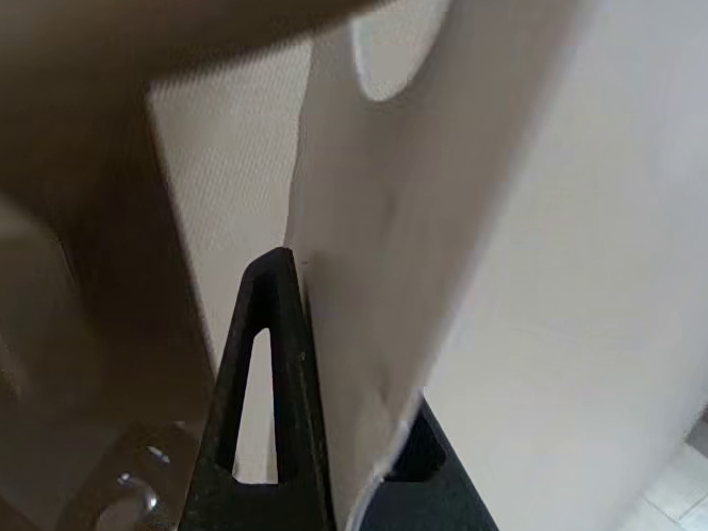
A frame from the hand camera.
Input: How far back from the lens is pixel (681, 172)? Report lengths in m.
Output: 0.522
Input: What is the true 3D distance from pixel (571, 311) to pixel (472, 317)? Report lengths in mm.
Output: 126
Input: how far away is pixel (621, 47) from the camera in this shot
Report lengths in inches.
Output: 14.9
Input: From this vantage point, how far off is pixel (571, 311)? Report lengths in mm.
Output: 504
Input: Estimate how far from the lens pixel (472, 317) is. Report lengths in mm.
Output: 407
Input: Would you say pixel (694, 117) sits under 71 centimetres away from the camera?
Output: yes
